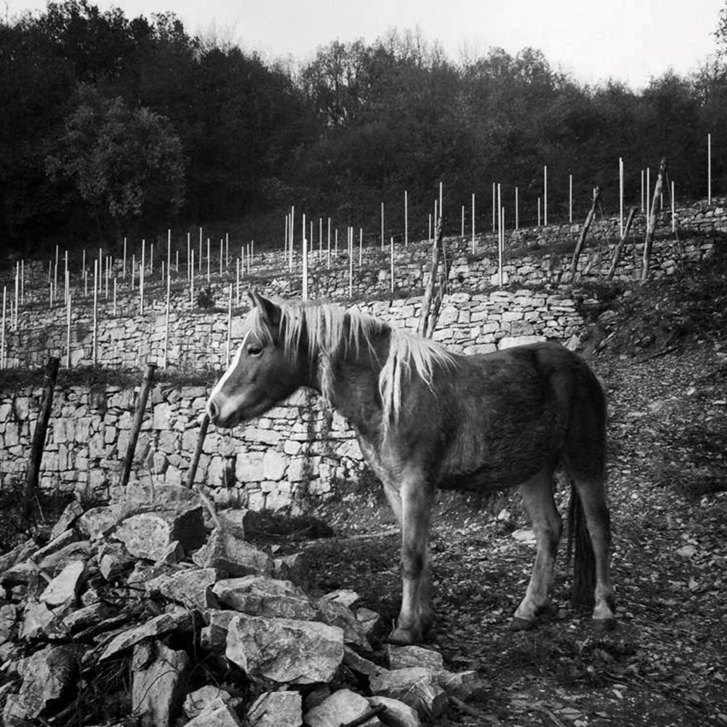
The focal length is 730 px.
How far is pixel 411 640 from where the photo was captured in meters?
4.20

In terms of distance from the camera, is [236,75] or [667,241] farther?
[236,75]

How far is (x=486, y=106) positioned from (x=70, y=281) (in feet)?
91.5

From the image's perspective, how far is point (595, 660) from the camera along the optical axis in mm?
4207

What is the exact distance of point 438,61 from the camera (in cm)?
5488

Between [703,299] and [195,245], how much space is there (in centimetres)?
2987

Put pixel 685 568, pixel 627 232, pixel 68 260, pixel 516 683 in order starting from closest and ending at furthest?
pixel 516 683
pixel 685 568
pixel 627 232
pixel 68 260

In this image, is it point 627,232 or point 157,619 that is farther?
point 627,232

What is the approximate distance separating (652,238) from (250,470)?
10.1 metres

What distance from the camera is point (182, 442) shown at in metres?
13.5

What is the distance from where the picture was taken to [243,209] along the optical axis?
4381cm

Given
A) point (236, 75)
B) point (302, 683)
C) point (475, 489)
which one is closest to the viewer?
point (302, 683)

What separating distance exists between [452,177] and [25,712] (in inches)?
1485

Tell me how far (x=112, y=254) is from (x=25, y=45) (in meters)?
14.9

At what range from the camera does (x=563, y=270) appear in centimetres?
1823

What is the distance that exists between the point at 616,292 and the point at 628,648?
11481 mm

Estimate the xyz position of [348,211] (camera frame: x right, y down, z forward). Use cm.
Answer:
(-79, -809, 3900)

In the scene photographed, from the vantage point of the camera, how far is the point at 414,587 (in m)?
4.29

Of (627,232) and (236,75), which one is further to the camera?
(236,75)

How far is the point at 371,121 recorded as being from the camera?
47.6 m

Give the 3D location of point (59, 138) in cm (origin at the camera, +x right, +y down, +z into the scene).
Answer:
(-1488, -1101, 3594)

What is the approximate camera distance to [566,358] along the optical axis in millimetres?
4965

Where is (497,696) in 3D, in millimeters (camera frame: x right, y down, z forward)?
(680, 1689, 3723)
